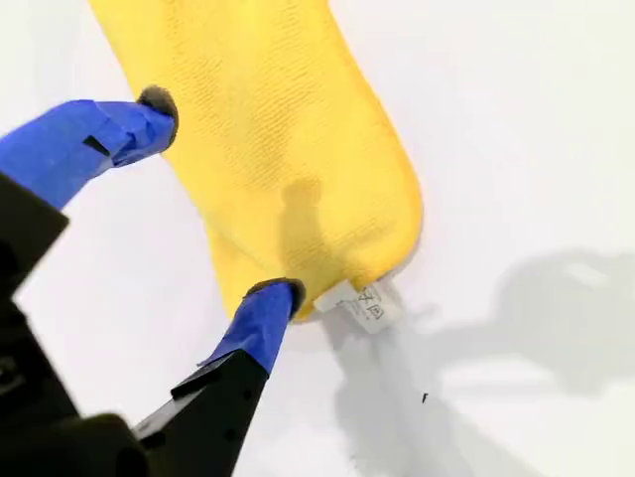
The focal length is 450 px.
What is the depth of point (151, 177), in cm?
28.6
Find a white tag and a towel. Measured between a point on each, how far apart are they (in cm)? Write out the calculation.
White tag: at (371, 307), depth ≈ 23.3 cm
Towel: at (288, 156), depth ≈ 23.3 cm
Offset in the image plane ≈ 9.0 cm
Depth offset = 23.3 - 23.3 = 0.0 cm
Distance = √(offset in the image plane² + depth offset²) = √(9.0² + 0.0²) = 9.0 cm
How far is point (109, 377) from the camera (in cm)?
32.3
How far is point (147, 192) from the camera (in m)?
0.29
